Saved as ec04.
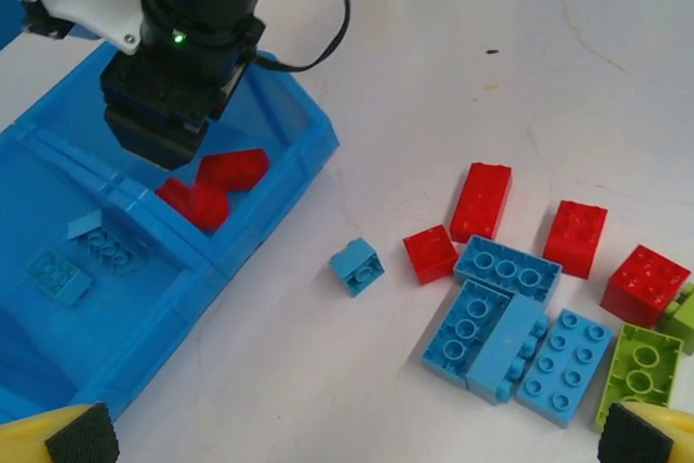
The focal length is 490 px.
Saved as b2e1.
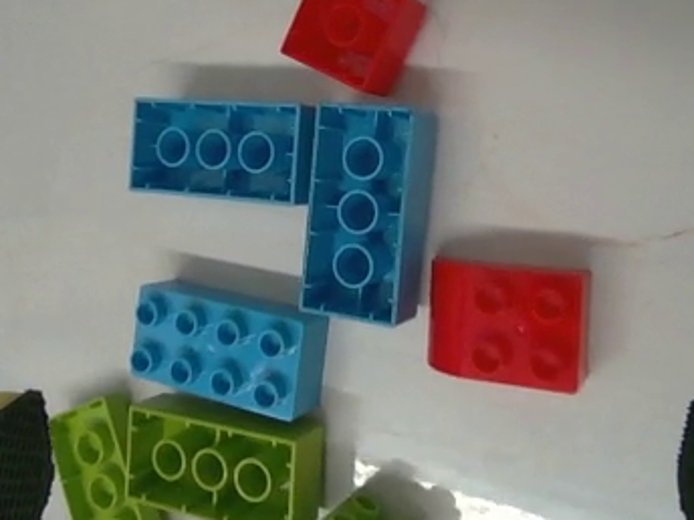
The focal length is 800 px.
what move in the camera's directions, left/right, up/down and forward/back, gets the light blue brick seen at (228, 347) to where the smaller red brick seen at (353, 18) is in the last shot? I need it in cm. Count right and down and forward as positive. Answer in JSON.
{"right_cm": 4.0, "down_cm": -10.2, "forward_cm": -1.6}
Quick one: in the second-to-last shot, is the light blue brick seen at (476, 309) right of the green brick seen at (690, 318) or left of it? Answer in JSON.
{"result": "left"}
